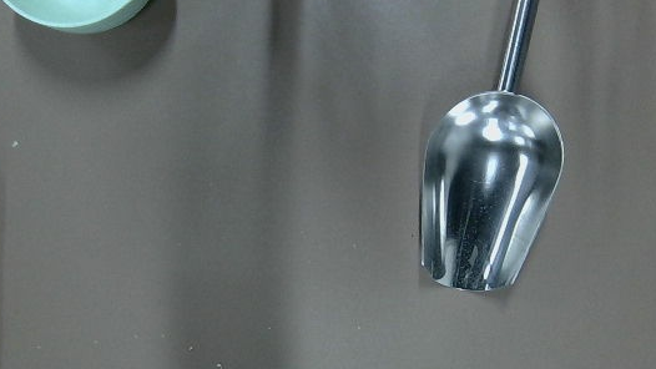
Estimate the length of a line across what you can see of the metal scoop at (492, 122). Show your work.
Physical size ≈ 8.2 cm
Edges: (453, 107), (561, 148)
Size in the image = sqrt((561 - 453)^2 + (148 - 107)^2) = 116 px
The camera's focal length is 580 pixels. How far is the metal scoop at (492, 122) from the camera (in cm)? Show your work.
Distance from the camera = focal length * physical size / size in the image = 580 * 8.2 / 116 = 41.0 cm
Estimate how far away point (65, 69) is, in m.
0.472
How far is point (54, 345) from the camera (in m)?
0.462
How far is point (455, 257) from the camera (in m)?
0.433
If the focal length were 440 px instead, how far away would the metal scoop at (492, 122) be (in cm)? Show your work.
Distance from the camera = focal length * physical size / size in the image = 440 * 8.2 / 116 = 31.1 cm
